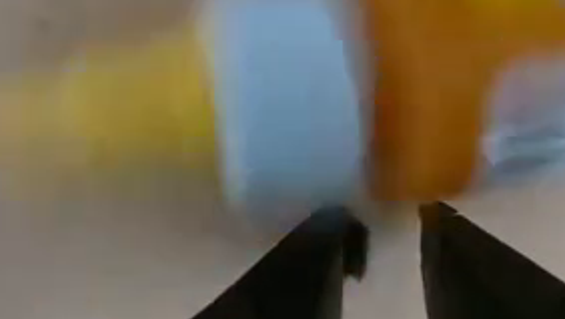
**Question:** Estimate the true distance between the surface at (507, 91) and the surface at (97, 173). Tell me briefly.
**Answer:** 0.054 meters or so.

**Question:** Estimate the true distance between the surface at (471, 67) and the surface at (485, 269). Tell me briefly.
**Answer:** 0.025 meters or so.

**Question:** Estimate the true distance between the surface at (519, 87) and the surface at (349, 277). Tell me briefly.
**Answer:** 0.041 meters or so.

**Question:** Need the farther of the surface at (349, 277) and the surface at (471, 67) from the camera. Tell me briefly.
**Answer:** The surface at (349, 277) is deeper.

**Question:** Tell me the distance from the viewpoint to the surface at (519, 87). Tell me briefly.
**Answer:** Around 0.079 meters.

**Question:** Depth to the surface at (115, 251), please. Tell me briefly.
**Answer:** Roughly 0.091 meters.

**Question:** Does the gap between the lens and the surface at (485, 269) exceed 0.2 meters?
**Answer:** No

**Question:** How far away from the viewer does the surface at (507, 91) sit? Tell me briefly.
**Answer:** The camera is 0.079 meters from the surface at (507, 91).

